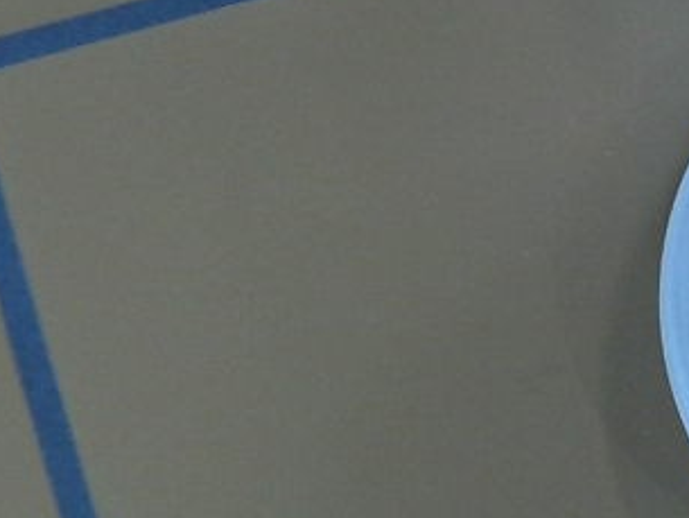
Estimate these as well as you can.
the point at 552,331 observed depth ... 34.9 centimeters
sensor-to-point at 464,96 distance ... 34.9 centimeters
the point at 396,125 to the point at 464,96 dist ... 2.5 centimeters
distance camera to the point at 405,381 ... 34.7 centimeters
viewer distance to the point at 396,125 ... 34.8 centimeters
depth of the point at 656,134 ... 35.2 centimeters
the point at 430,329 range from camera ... 34.7 centimeters
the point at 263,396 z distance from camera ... 34.5 centimeters
